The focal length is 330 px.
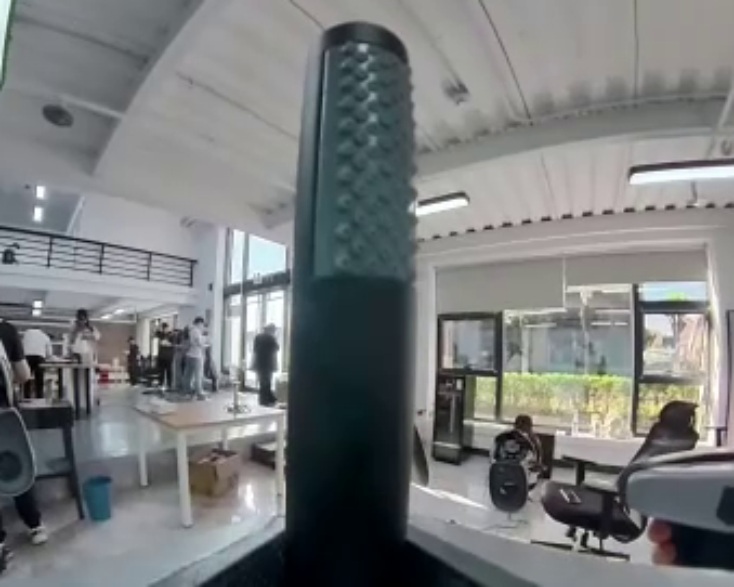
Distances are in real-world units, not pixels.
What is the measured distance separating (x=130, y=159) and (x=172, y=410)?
2148 mm

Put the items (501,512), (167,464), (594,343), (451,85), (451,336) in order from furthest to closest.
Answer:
(451,336) → (594,343) → (167,464) → (501,512) → (451,85)

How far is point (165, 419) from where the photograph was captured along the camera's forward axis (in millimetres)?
1881

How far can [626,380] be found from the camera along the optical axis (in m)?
3.253

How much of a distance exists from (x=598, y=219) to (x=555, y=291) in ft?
3.220

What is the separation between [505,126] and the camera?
2.236 m

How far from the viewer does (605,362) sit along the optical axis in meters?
3.441

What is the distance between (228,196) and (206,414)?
88.68 inches

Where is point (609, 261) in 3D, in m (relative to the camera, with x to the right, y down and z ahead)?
(2.866, -0.485, 3.539)

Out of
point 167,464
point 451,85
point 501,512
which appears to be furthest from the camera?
point 167,464

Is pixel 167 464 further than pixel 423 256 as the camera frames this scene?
No

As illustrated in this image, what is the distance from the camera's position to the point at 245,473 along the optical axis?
9.065 feet

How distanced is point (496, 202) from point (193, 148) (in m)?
2.947

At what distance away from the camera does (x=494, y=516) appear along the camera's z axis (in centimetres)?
216.6

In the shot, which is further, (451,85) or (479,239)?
(479,239)

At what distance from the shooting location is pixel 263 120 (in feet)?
7.251

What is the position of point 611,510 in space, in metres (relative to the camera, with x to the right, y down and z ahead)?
(1.240, 0.983, 1.195)

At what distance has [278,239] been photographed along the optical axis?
12.709 feet

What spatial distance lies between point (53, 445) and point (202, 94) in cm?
297.4

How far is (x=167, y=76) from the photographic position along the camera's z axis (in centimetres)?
143.5

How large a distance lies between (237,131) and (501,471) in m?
3.392

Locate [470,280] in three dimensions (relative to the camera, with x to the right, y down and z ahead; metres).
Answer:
(1.419, -0.200, 4.486)

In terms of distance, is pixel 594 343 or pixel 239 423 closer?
pixel 239 423
